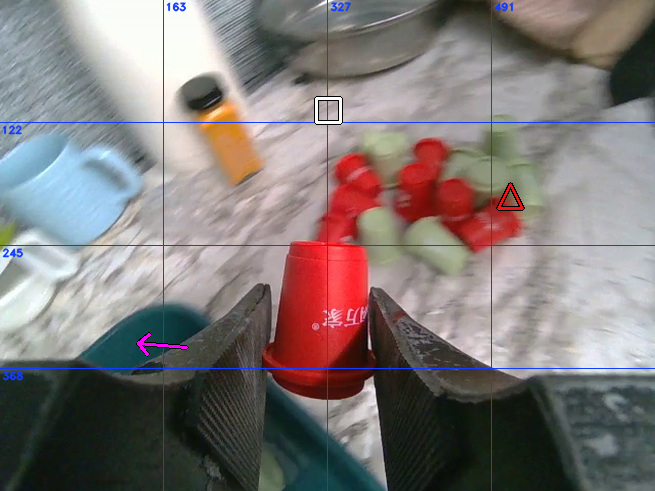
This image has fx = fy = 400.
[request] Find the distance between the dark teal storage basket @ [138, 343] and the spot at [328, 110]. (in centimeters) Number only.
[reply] 33.9
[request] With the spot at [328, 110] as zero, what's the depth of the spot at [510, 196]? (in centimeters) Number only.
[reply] -16.5
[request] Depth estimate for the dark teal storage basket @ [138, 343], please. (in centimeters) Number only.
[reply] 28.4
